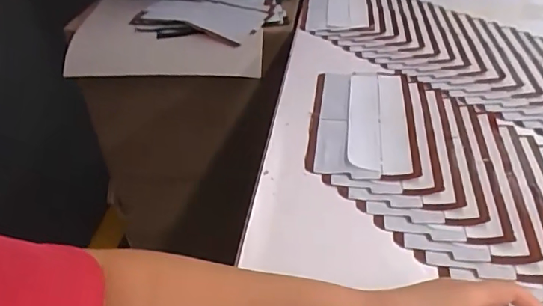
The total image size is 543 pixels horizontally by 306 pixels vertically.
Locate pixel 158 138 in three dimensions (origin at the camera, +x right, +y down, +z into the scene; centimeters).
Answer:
(-23.2, -2.9, 103.3)

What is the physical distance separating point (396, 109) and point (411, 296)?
0.342 meters

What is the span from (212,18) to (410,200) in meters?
0.632

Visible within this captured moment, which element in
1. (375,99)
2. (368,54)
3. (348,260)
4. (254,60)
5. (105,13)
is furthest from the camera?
(105,13)

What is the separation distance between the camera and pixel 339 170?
1.853 ft

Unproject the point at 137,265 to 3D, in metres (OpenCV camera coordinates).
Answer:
(-0.099, 0.083, 0.373)

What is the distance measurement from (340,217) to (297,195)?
58 millimetres

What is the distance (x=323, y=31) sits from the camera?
88.1cm

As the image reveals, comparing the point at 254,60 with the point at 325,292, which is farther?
the point at 254,60

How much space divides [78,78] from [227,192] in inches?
15.01

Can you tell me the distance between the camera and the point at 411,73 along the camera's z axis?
29.32 inches

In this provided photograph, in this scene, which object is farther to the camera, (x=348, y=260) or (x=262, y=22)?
(x=262, y=22)

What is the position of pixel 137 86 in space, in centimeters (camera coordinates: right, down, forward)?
(-25.3, -12.5, 94.7)

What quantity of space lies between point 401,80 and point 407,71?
0.073ft

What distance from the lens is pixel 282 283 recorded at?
37.2cm

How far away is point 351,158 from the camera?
0.573 meters

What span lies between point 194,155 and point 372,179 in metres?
0.572

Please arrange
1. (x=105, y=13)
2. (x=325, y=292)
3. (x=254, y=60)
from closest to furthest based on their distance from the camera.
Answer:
(x=325, y=292), (x=254, y=60), (x=105, y=13)

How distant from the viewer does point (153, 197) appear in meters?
1.172

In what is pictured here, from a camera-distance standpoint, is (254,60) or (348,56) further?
(254,60)

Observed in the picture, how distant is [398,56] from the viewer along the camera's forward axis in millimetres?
784

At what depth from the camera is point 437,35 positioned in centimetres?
83.9

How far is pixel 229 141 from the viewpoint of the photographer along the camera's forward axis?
3.308 ft
